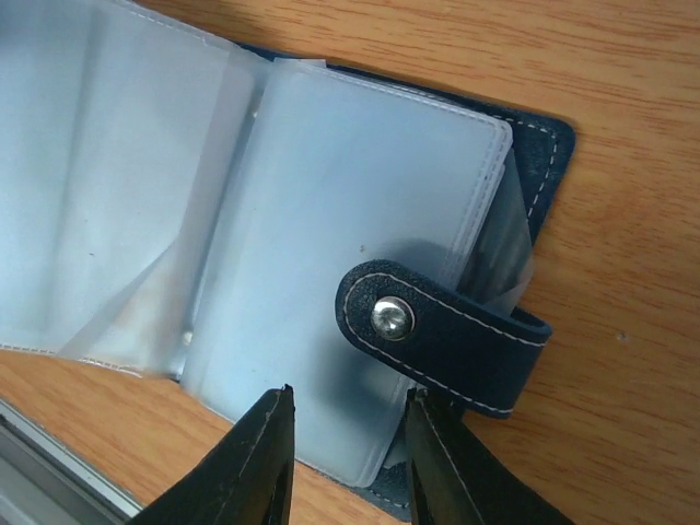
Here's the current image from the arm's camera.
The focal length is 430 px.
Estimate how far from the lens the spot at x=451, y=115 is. around 9.2 cm
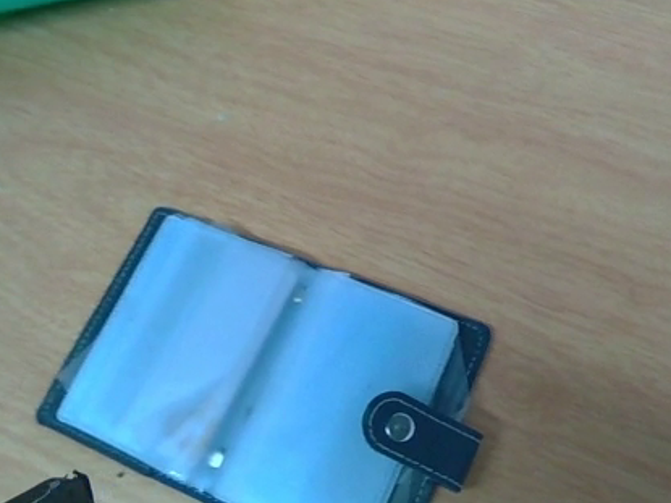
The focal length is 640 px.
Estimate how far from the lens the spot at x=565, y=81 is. around 28.0 cm
